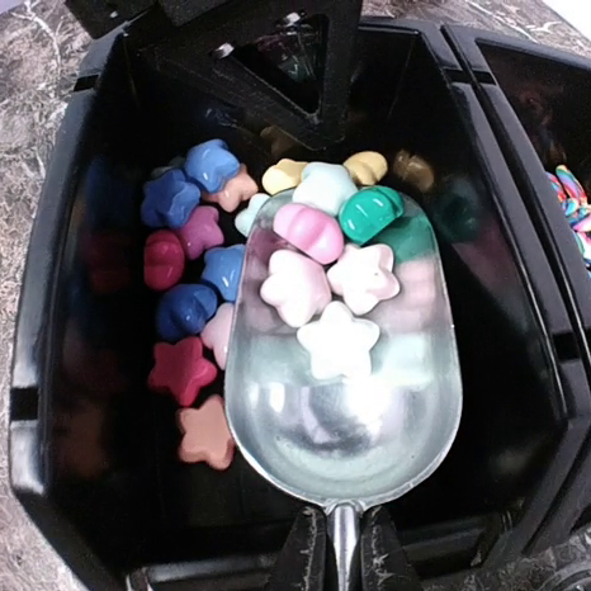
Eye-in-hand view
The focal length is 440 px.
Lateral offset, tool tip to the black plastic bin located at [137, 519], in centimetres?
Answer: To line the gripper up with the black plastic bin located at [137, 519], it needs to move 5.7 cm to the left.
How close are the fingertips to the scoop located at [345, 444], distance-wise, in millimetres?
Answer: The gap from the gripper tips to the scoop located at [345, 444] is around 20 mm.
